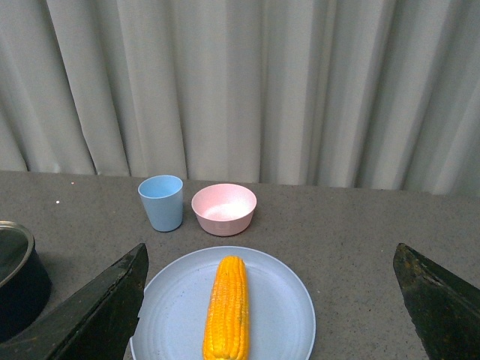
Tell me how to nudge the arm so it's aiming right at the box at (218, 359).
I can't spot any box.
Locate the corn with one point.
(226, 307)
